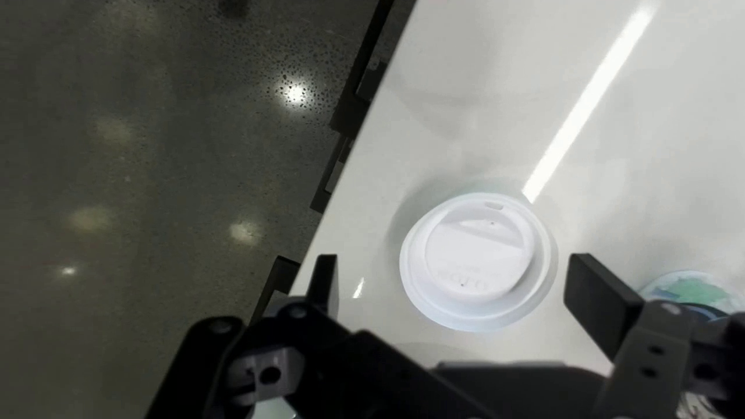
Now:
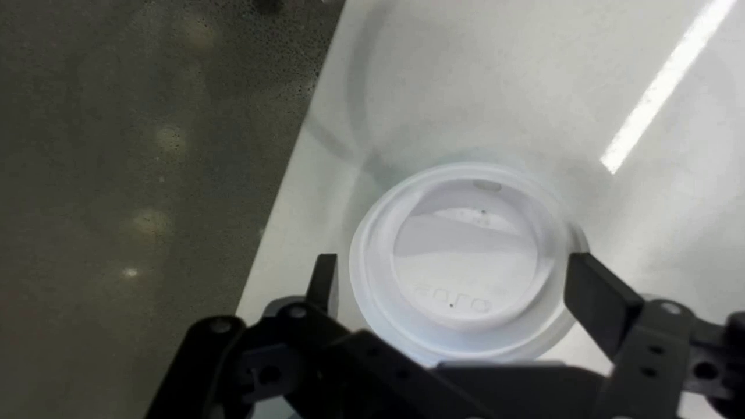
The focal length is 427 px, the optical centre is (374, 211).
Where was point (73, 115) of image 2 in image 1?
[30, 115]
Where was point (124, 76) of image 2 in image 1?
[85, 76]
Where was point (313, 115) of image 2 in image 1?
[353, 159]
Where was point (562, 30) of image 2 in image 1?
[518, 108]
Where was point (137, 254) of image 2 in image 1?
[103, 253]
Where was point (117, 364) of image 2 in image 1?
[84, 365]
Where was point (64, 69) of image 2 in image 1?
[19, 69]
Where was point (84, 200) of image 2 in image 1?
[44, 201]
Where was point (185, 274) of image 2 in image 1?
[155, 272]
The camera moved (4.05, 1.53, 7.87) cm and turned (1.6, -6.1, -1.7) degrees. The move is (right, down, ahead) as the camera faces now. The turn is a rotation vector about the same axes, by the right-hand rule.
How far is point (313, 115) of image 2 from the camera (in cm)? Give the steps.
Same point in image 1: (353, 159)
Lens distortion: small
With the camera's turn undone = (353, 159) rotated by (-1.6, 6.1, 1.7) degrees = (400, 171)
Disparity in x = 400 − 313 = 87 px
Pixels from centre = 400 − 374 = 26 px
Depth = (focal length × move right − pixels from centre × move ahead) ÷ disparity = (427 × 4.05 − 26 × 7.87) ÷ 87 = (1729.35 − 204.62) ÷ 87 = 1524.73 ÷ 87 = 17.5 cm
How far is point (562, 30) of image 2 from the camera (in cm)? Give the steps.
Same point in image 1: (518, 108)
Lens distortion: small
With the camera's turn undone = (518, 108) rotated by (-1.6, 6.1, 1.7) degrees = (573, 122)
Disparity in y = 122 − 30 = 92 px
Pixels from centre = 122 − 211 = -89 px
Depth = (focal length × move down − pixels from centre × move ahead) ÷ disparity = (427 × 1.53 − (-89) × 7.87) ÷ 92 = (653.31 − (-700.43)) ÷ 92 = 1353.74 ÷ 92 = 14.7 cm
